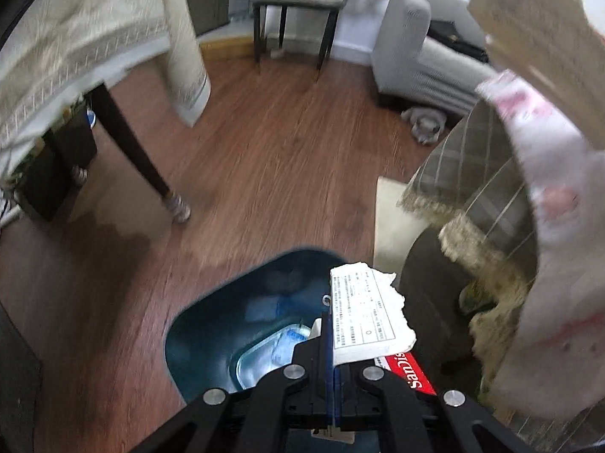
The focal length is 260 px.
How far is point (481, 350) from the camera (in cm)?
18.4
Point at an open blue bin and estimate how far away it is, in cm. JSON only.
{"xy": [198, 347], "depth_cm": 29.0}
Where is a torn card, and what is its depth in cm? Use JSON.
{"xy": [369, 312], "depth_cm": 10.8}
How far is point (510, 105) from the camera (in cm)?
15.3
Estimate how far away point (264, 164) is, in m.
0.725
